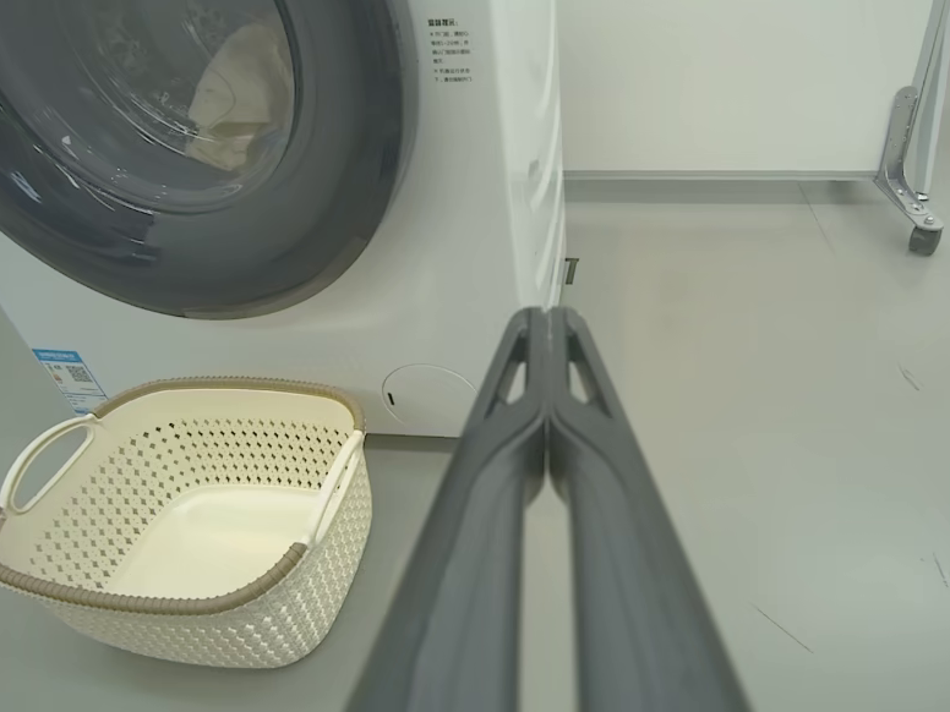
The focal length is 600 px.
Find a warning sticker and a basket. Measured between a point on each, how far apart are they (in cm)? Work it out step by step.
Warning sticker: pixel (63, 361), depth ≈ 64.6 cm
Basket: pixel (183, 545), depth ≈ 58.1 cm
Gap across the image ≈ 24.7 cm
Depth gap = 64.6 − 58.1 = 6.5 cm
Distance = √(gap across the image² + depth gap²) = √(24.7² + 6.5²) = 25.5 cm
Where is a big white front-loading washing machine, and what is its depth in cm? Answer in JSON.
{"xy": [107, 4], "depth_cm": 50.3}
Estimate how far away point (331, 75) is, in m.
0.415
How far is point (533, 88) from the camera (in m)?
0.567
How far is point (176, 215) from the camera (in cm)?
52.6
